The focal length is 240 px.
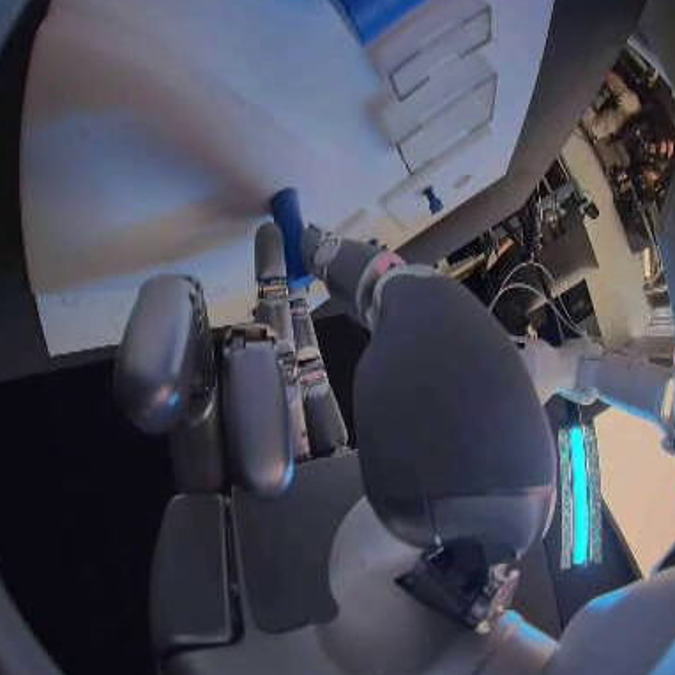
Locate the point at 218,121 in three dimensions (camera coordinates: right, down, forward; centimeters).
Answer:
(-5.0, -6.9, 7.4)

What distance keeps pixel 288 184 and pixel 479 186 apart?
0.878 feet

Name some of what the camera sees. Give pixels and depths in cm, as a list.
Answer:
- peg [288,234]: 11.5 cm

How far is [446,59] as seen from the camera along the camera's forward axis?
7.1cm

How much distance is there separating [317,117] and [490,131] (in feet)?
0.54

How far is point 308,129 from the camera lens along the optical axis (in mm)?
100

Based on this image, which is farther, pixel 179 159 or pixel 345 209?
pixel 345 209

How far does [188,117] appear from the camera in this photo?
0.216ft

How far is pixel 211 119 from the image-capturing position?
7.2cm

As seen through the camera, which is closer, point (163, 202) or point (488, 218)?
point (163, 202)

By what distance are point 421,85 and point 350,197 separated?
0.09 m

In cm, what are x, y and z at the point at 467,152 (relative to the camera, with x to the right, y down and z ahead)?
(11.3, -12.9, 16.3)

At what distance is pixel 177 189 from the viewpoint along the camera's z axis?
0.300ft

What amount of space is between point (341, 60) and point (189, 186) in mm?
84

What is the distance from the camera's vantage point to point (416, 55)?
69 millimetres

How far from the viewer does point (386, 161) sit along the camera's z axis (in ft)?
0.49

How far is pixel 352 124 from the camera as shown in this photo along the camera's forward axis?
108 mm

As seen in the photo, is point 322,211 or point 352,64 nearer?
point 352,64
